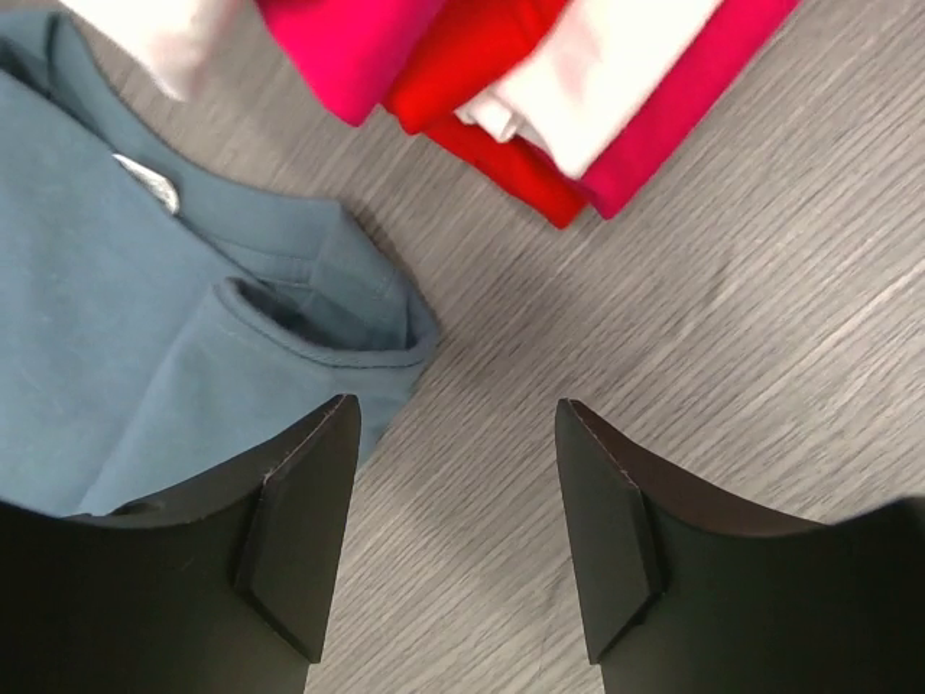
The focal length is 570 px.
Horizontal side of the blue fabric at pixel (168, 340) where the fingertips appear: right
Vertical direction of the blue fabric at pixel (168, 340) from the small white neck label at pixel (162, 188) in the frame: down
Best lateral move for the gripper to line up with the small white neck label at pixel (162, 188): left.
